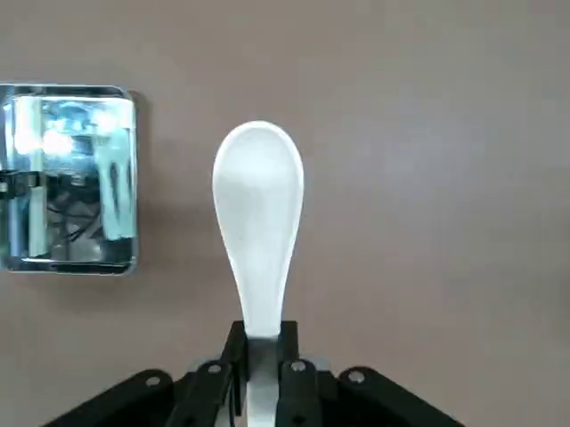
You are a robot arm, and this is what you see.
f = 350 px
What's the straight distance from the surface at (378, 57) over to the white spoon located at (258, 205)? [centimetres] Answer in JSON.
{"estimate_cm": 41.1}

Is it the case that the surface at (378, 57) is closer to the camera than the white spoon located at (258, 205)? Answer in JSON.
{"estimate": false}

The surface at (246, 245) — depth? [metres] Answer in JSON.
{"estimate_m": 0.141}

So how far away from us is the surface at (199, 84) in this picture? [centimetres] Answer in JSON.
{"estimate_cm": 47.6}

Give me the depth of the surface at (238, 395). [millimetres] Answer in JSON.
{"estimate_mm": 118}

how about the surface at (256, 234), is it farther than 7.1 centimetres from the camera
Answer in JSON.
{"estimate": true}

